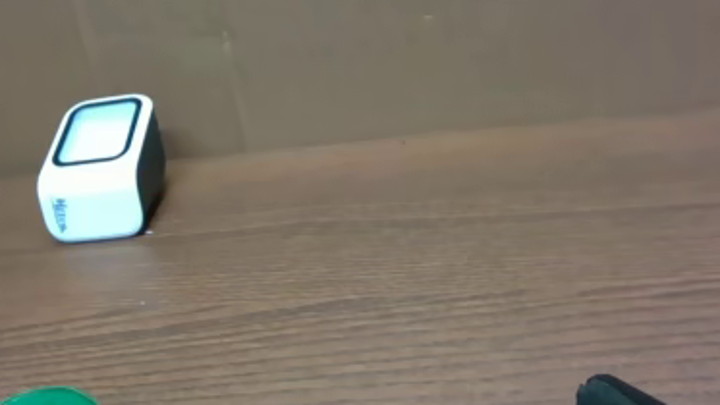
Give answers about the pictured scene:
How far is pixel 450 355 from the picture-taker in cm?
35.8

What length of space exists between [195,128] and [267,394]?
1.193 feet

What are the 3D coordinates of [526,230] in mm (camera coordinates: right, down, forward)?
(115, 19, 460)

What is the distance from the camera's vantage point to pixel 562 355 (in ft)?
1.151

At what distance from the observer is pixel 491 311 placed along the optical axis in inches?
15.23

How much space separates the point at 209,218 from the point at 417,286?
0.202 m

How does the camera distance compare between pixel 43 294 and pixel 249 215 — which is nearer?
pixel 43 294

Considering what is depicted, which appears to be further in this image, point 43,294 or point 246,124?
point 246,124

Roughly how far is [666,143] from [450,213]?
0.660 ft

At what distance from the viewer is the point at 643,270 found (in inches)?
15.99

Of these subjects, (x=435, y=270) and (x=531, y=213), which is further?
(x=531, y=213)

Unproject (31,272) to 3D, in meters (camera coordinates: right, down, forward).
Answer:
(-0.266, 0.058, 0.481)

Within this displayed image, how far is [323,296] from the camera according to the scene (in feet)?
1.365

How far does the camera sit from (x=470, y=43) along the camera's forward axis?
1.895 ft

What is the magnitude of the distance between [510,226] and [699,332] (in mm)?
139

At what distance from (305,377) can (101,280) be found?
200 millimetres

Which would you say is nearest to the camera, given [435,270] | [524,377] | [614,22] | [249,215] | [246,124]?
[524,377]

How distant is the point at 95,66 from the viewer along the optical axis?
1.995ft

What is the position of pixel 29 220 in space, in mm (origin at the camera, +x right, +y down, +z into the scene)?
(-314, 18, 562)

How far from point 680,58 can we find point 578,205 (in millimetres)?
197

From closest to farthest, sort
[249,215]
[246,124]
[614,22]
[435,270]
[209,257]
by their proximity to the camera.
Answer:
[435,270] < [209,257] < [249,215] < [614,22] < [246,124]

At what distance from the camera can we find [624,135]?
1.868 feet

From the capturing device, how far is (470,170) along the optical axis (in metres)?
0.546
